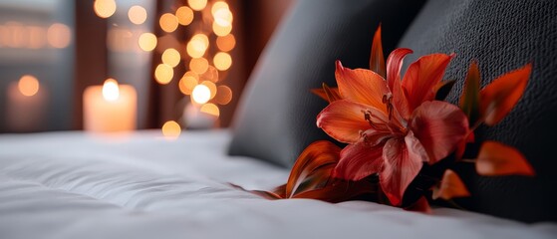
<question>If you measured from the camera, would pixel x=513, y=45 or pixel x=352, y=48 be closer? Answer in a sentence.</question>
<answer>The closer one is pixel x=513, y=45.</answer>
<question>how far between the flower petal near x=345, y=119 and the red flower near x=393, y=120
I need it in inches. Answer in a sentence.</question>
<answer>It's about 1.9 in.</answer>
<question>Say the depth of the red flower near x=393, y=120. I need it in inches. Tell me briefly.</question>
<answer>29.4 in from the camera.</answer>
<question>Compute the depth of pixel x=534, y=18 in camera coordinates. I need it in inches. Answer in a sentence.</question>
<answer>I'd say 29.7 in.</answer>
<question>camera to the flower petal near x=345, y=119 distance pls
I need it in inches. Tell me briefly.</question>
<answer>Roughly 30.2 in.</answer>
